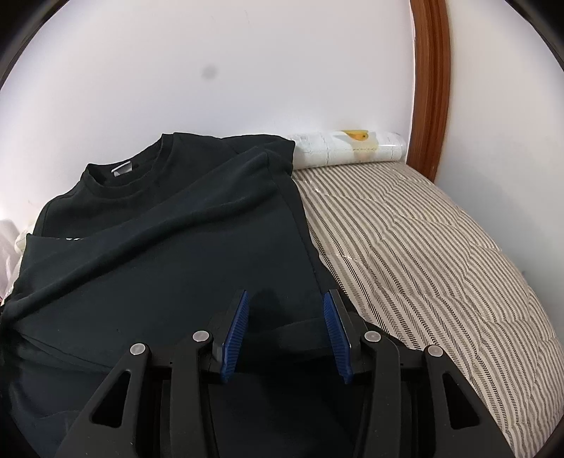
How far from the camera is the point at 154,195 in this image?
0.795 ft

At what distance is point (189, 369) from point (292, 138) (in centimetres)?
30.0

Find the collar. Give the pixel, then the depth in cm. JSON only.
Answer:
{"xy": [123, 176], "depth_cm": 24.6}

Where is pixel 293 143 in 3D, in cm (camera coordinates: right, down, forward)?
(1.4, -12.5, 26.4)

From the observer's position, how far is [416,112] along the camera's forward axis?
312 mm

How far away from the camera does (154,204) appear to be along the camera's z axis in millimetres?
234

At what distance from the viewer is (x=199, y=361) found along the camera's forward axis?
2.50 inches

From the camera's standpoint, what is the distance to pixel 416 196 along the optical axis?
249 mm

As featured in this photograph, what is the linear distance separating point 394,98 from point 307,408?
1.499ft

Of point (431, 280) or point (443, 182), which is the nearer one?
point (431, 280)

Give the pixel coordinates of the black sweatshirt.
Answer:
(158, 247)

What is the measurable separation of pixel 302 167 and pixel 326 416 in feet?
0.959

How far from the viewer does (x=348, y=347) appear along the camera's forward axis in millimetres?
70

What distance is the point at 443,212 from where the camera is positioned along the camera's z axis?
22.1 centimetres

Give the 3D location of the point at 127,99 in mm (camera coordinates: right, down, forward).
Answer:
(-234, -210, 207)

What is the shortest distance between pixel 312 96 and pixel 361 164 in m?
0.135

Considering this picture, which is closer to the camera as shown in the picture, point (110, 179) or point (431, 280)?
point (431, 280)

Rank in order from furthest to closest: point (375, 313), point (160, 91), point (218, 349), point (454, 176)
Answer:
1. point (454, 176)
2. point (160, 91)
3. point (375, 313)
4. point (218, 349)

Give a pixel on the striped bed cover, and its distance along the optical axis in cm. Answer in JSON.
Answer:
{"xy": [423, 254], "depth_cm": 17.5}

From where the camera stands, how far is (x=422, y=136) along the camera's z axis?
1.085ft
